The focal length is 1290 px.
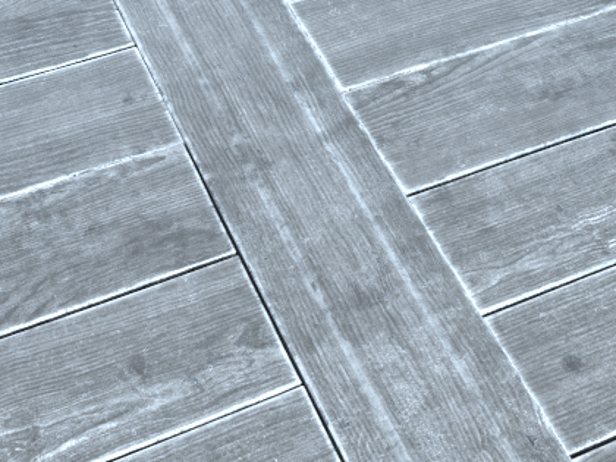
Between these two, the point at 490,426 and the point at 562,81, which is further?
the point at 562,81

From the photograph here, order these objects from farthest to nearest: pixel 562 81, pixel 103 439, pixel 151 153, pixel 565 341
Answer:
1. pixel 562 81
2. pixel 151 153
3. pixel 565 341
4. pixel 103 439

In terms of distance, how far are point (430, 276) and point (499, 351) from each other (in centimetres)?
11

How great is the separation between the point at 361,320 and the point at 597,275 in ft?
0.89

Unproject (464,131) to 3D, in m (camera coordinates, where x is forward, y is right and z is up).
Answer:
(1.56, 0.19, 0.12)

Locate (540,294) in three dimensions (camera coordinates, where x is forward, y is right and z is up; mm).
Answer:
(1437, 253, -67)

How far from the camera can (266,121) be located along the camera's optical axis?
155 cm

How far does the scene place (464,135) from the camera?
61.3 inches

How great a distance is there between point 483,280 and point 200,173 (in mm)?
347

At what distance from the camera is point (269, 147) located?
1.52m

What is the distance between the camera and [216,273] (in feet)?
4.67

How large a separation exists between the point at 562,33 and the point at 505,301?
43 cm

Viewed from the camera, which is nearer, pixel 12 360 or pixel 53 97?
pixel 12 360

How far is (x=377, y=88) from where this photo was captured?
5.23 ft

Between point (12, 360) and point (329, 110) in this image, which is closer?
point (12, 360)

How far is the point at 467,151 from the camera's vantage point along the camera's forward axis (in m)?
1.54

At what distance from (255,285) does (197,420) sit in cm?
17

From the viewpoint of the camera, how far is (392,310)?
140 centimetres

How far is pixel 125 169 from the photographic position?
4.93ft

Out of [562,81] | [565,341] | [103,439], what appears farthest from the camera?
[562,81]

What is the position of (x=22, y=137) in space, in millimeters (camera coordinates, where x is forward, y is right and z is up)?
(1521, -337, 111)

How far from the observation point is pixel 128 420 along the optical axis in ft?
4.33

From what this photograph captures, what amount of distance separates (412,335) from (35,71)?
1.89 ft
